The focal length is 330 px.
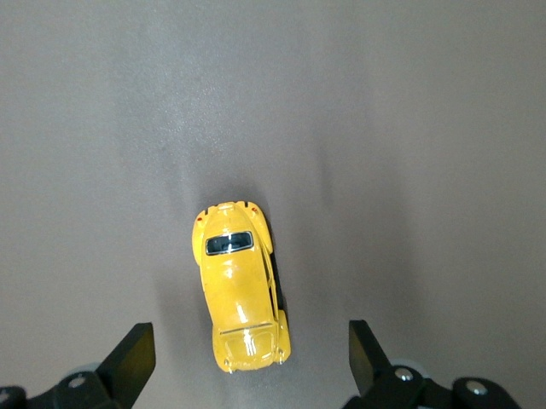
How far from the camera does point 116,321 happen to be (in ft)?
0.718

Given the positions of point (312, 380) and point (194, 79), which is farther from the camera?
point (312, 380)

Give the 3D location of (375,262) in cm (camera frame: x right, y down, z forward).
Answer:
(6.9, 3.9, 22.5)

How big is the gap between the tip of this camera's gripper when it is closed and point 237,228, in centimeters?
5.5

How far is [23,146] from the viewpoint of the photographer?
0.205 m

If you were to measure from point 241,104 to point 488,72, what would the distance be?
165mm

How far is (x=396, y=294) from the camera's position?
0.749 ft

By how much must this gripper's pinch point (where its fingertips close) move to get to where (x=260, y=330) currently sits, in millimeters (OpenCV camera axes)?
(2, 13, 30)

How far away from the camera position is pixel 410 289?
8.99 inches

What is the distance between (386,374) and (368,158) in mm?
143

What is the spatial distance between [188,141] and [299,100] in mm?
76

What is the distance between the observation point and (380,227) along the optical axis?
8.78 inches

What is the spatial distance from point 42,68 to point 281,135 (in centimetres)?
15.3

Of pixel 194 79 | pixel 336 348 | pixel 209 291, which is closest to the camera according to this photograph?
pixel 209 291

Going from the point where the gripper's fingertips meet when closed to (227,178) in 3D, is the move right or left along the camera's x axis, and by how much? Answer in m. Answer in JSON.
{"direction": "left", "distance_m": 0.020}

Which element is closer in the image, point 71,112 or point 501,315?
point 71,112

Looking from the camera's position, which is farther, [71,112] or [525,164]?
[525,164]

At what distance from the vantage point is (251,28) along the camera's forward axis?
206mm

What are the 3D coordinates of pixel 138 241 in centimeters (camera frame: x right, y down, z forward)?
(-8.9, 2.3, 21.5)

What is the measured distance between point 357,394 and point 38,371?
0.717 feet

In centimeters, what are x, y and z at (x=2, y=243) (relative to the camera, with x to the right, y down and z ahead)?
(-17.5, 2.4, 21.0)

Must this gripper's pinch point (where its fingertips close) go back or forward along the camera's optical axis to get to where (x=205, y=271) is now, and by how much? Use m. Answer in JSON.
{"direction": "forward", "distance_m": 0.023}

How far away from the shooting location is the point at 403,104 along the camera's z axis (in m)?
0.216

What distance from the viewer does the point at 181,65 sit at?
20.6cm

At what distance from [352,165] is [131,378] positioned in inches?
6.65

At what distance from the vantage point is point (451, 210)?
0.225m

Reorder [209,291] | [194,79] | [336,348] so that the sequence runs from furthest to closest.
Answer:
[336,348] → [194,79] → [209,291]
